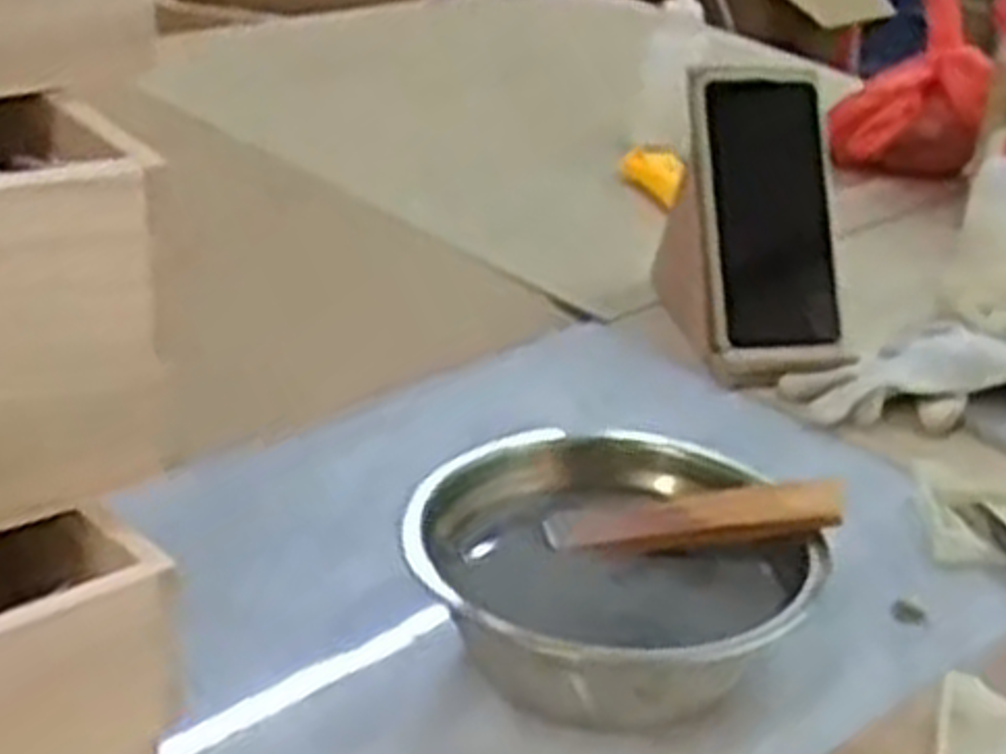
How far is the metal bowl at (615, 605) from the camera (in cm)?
71.1
